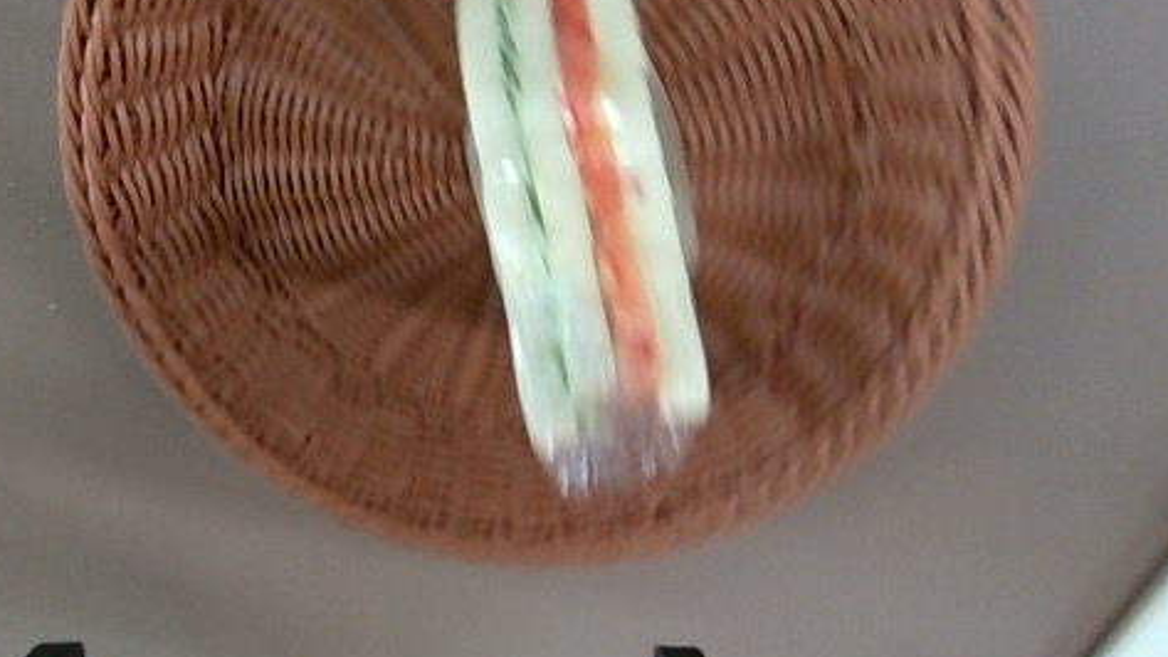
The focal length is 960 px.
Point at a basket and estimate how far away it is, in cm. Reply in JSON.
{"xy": [221, 240], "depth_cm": 35.7}
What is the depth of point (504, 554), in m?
0.361
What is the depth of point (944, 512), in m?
0.395
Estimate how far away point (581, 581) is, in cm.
43.5
